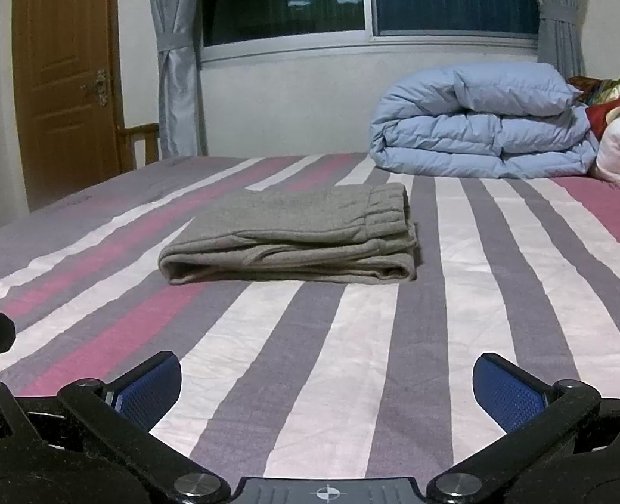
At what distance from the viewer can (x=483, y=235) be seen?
0.560m

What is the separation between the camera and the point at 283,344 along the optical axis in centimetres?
35.7

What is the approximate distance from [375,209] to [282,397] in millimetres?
268

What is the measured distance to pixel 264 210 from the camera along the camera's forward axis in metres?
0.541

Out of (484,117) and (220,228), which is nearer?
(220,228)

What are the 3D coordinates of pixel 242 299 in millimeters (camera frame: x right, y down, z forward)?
(-67, 48, 439)

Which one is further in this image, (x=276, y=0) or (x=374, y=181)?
(x=276, y=0)

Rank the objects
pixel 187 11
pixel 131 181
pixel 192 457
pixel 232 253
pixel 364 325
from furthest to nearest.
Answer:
pixel 187 11 > pixel 131 181 > pixel 232 253 > pixel 364 325 > pixel 192 457

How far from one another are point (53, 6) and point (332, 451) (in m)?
2.634

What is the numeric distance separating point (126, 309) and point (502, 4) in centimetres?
195.3

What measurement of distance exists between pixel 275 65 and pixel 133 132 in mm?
776

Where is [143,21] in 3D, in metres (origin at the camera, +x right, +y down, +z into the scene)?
(-0.829, -1.127, 1.859)

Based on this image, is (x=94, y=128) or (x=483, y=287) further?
(x=94, y=128)

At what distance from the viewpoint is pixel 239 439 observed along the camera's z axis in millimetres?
250

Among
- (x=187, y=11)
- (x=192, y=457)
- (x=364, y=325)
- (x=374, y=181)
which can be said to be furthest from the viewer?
(x=187, y=11)

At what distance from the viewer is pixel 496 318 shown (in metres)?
0.360

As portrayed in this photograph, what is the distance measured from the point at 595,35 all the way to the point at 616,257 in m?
1.667

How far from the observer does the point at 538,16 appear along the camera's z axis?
5.224 ft

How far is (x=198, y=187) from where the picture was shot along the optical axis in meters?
1.047

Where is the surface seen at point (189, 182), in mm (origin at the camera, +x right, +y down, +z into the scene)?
(-317, -181, 1125)

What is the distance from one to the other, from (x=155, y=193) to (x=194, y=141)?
0.974 m

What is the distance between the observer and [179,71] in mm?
1830

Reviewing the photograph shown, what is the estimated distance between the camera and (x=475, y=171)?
94.0cm
